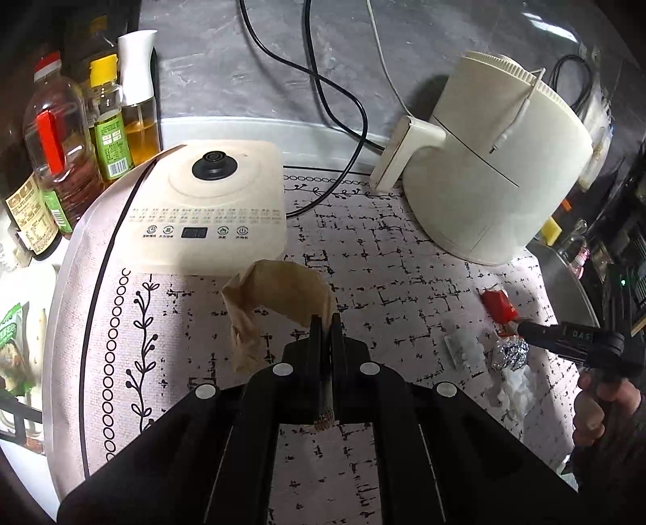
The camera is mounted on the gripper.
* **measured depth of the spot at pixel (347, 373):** 8 centimeters.
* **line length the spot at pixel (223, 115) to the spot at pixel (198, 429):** 39 centimeters.
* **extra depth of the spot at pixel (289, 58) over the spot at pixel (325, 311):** 14 centimeters.
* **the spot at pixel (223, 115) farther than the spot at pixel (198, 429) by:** 26 centimeters.
